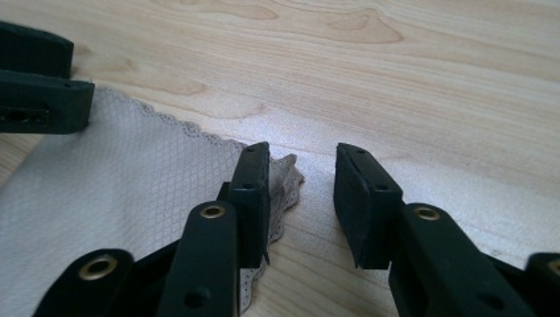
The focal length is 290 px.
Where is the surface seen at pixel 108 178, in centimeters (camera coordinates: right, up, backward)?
(-7.6, -0.9, -12.7)

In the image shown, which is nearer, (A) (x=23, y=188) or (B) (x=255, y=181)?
(B) (x=255, y=181)

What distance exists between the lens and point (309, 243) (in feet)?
0.34

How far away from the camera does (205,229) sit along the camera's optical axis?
0.204 ft

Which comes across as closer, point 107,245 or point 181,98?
point 107,245

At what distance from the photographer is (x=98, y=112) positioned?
0.469ft

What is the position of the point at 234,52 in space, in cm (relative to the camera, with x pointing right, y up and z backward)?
(-2.4, 5.6, -15.1)

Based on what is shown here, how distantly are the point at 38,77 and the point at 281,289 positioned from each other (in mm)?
126

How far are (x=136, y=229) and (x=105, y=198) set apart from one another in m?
0.02

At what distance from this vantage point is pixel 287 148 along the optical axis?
122 millimetres

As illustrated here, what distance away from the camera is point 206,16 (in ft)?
0.54

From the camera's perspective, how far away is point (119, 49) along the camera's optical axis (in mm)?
164

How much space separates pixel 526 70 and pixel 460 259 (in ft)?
0.38

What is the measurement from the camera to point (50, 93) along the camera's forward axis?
0.376 feet

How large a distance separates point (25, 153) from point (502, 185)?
0.21 metres

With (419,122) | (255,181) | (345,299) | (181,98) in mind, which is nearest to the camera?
(255,181)

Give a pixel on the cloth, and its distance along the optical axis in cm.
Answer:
(119, 178), 12.7 cm

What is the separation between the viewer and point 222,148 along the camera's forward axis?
0.13 meters
